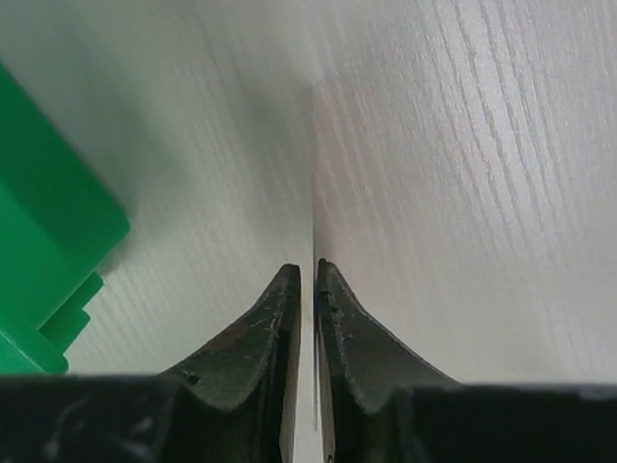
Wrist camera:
* **depth at the thin card at (316, 183):** 175 mm
* **Distance (the thin card at (316, 183), pixel (96, 293)):** 90 mm
* **direct distance pixel (610, 335)–pixel (47, 138):** 203 mm
* **nearer to lens (pixel (96, 293) / pixel (47, 138)):** Pixel (47, 138)
